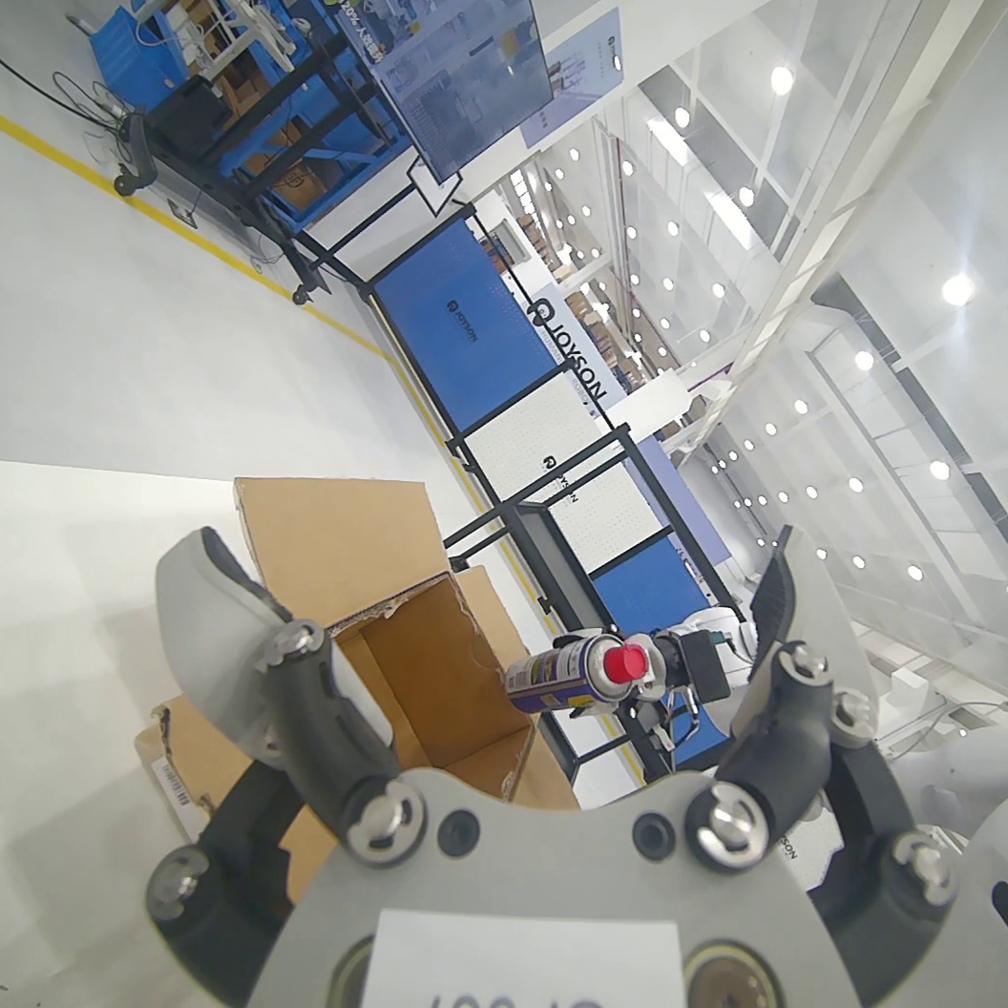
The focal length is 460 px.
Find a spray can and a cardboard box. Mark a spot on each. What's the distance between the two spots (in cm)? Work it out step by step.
Spray can: at (596, 670), depth: about 42.7 cm
Cardboard box: at (353, 555), depth: about 39.6 cm
Gap across the image: about 24.1 cm
Depth gap = 42.7 - 39.6 = 3.1 cm
Straight-line distance = sqrt(gap across the image^2 + depth gap^2) = sqrt(24.1^2 + 3.1^2) = 24.3 cm
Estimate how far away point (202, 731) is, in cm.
32.0
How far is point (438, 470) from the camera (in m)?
2.960
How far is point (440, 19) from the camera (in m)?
1.811
